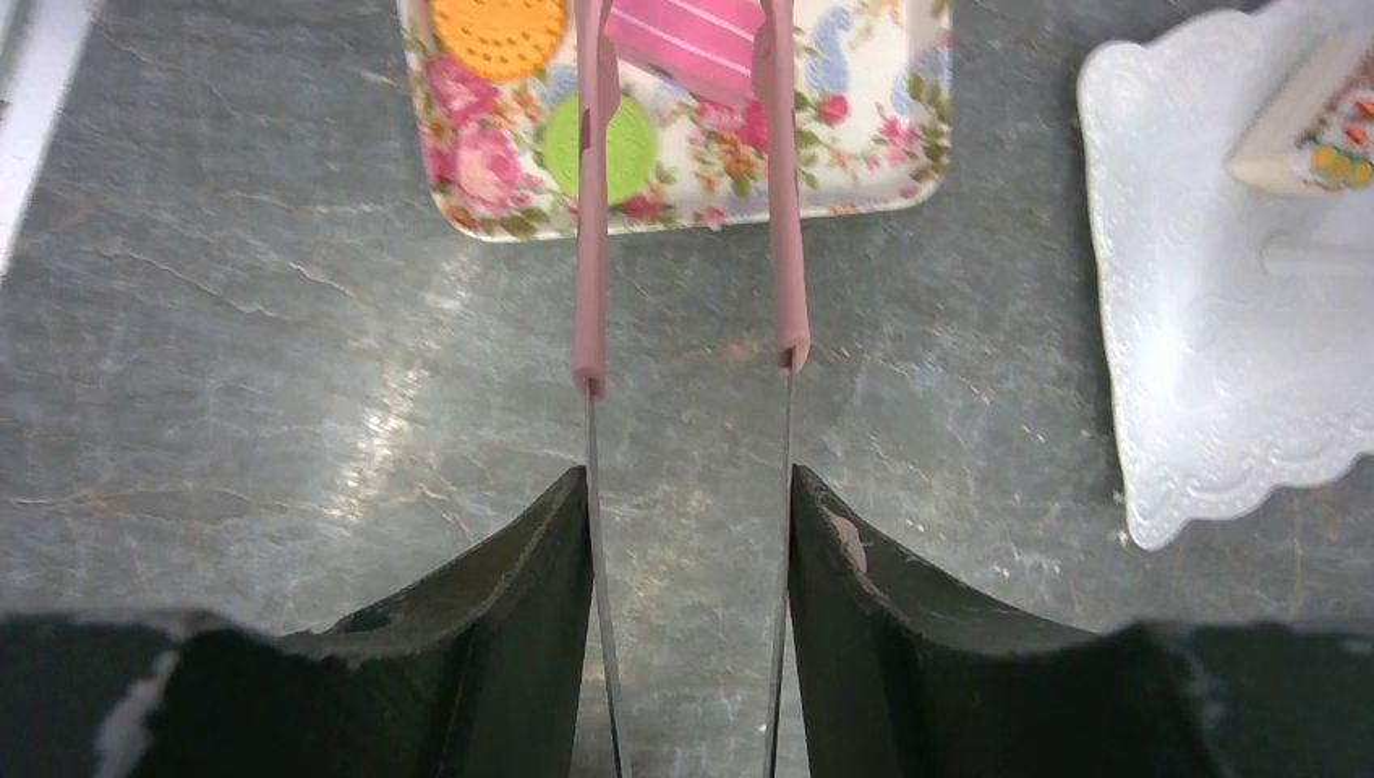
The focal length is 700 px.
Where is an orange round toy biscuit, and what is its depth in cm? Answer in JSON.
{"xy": [498, 33], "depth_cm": 25.6}
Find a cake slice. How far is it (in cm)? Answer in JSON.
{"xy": [1305, 153], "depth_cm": 31.0}
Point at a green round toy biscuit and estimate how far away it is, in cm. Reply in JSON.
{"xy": [632, 153], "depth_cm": 27.8}
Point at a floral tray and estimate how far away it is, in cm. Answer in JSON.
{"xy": [875, 106], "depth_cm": 30.0}
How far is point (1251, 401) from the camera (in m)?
0.372
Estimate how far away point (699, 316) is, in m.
0.309
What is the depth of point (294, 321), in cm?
27.7
